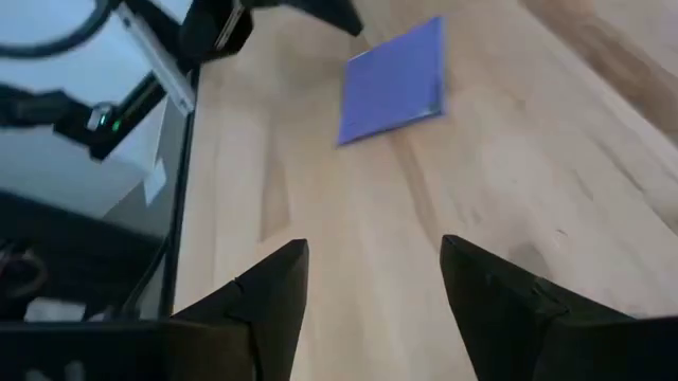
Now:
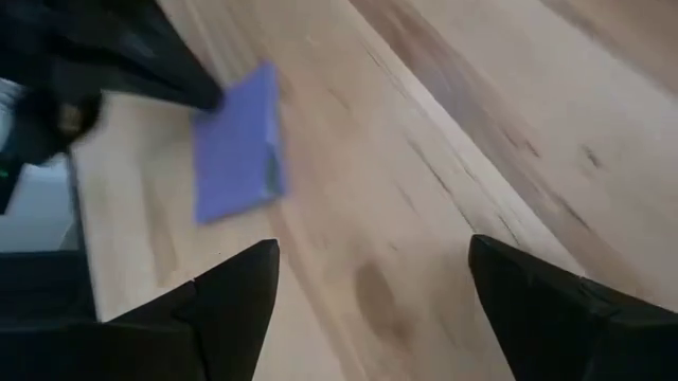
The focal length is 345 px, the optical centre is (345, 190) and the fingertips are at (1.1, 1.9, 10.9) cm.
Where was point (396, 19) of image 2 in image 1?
[593, 39]
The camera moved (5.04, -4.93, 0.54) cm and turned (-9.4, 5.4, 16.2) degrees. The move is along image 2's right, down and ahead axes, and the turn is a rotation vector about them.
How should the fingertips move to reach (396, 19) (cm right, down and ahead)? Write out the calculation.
Same point in image 1: (593, 39)
Lens distortion: small
Corrected for the turn = (593, 39) rotated by (9.4, -5.4, -16.2) degrees = (509, -87)
Shift in x = 509 - 396 = 113 px
Pixels from centre = 509 - 345 = 164 px
Depth = (focal length * move right - pixels from centre * move ahead) / shift = (345 * 5.04 - 164 * 0.54) / 113 = (1738.8 - 88.56) / 113 = 1650.24 / 113 = 14.6 cm
Right of the camera = (x - centre x) * depth / focal length = (396 - 345) * 14.6 / 345 = 2.2 cm
Down from the camera = (y - centre y) * depth / focal length = (19 - 190) * 14.6 / 345 = -7.2 cm
From the fingertips = (right, down, depth) - fingertips = (2.2, -7.2, 14.6) - (1.1, 1.9, 10.9) = (1.1, -9.1, 3.7) cm
If I closed now, would that point be between the fingertips? no
